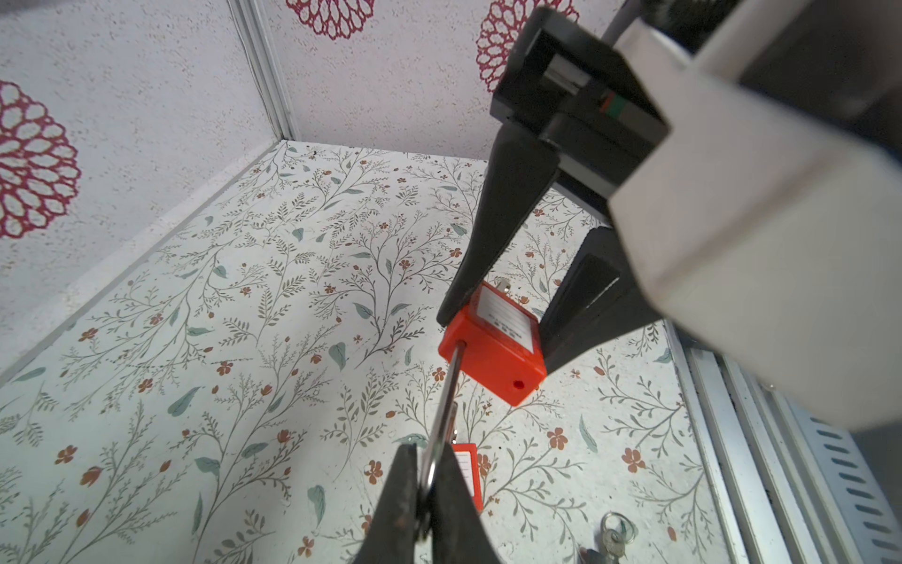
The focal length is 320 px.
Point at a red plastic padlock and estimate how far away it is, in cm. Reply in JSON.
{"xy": [496, 327], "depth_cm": 12.3}
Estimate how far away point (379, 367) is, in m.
0.34
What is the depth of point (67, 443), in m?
0.30
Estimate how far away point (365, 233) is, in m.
0.49
